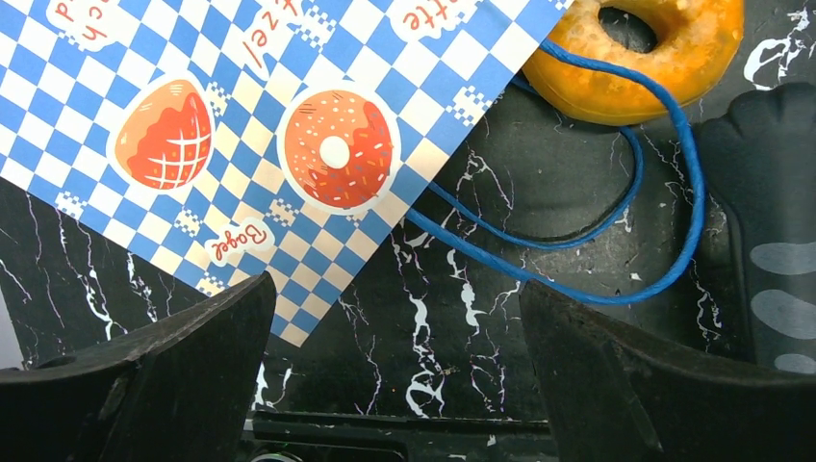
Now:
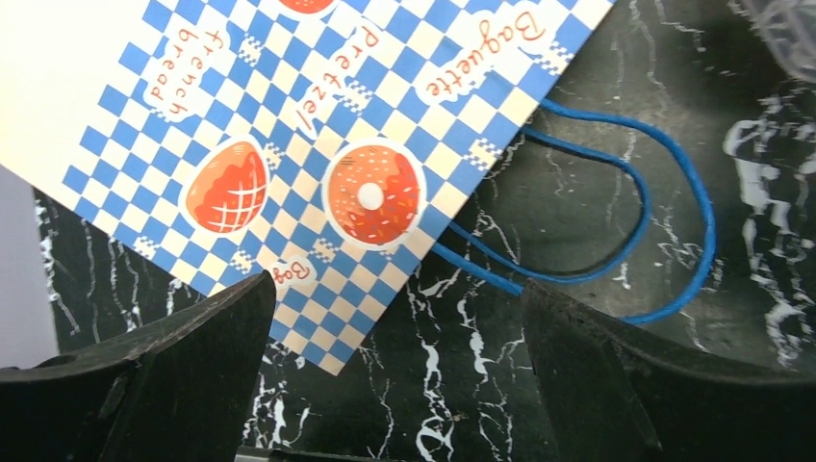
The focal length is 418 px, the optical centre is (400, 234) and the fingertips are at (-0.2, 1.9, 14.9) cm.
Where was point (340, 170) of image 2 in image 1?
[298, 120]
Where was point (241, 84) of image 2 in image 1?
[173, 4]
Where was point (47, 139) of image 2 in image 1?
out of view
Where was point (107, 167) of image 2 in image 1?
[9, 106]
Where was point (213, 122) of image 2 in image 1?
[141, 53]
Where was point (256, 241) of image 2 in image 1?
[203, 200]
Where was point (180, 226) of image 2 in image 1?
[110, 181]
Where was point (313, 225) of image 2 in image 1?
[268, 184]
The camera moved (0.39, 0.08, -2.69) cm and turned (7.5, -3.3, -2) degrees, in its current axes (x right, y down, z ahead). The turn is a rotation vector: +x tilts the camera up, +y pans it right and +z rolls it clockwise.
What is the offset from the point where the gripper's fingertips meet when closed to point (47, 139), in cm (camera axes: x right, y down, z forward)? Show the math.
Match in image 1: out of view, so can't triangulate
Depth by eye ≈ 20.9 cm
Right of the camera ≈ -18.0 cm
Down from the camera ≈ -4.9 cm
Offset = (right, down, depth) - fingertips = (-18.0, -4.9, 20.9) - (-0.2, 1.9, 14.9) = (-17.8, -6.8, 6.0) cm
Between the fingers? no
